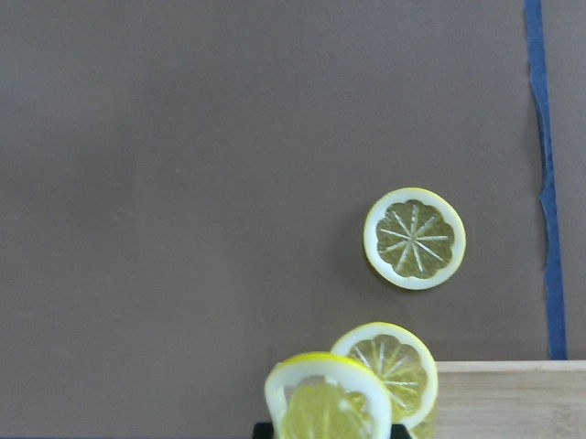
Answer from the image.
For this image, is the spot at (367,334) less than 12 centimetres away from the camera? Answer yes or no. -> no
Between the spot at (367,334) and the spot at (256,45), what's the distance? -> 0.188 metres
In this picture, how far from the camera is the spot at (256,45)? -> 0.267 metres
